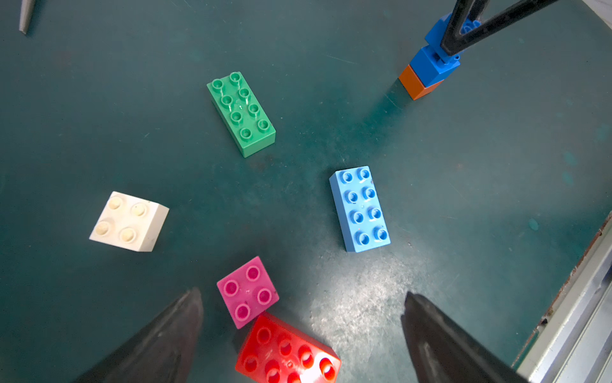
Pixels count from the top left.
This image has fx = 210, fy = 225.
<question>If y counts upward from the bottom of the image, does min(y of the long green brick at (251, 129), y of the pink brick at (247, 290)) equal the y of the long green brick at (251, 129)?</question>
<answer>no</answer>
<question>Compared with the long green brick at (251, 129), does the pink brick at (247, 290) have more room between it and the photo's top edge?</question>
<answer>yes</answer>
